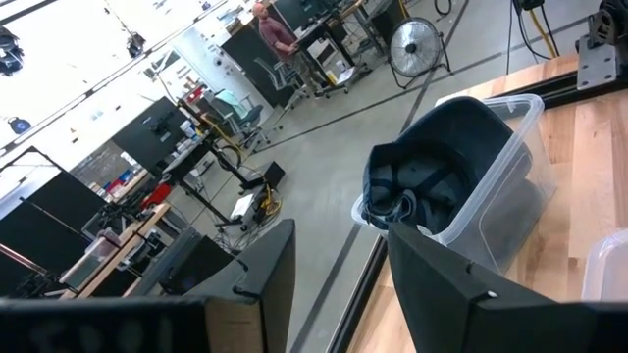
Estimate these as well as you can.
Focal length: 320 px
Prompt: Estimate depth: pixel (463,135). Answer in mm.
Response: 468

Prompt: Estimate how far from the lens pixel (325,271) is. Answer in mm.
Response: 2087

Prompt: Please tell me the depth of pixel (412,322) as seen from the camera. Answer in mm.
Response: 86

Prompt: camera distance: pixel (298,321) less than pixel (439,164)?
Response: no

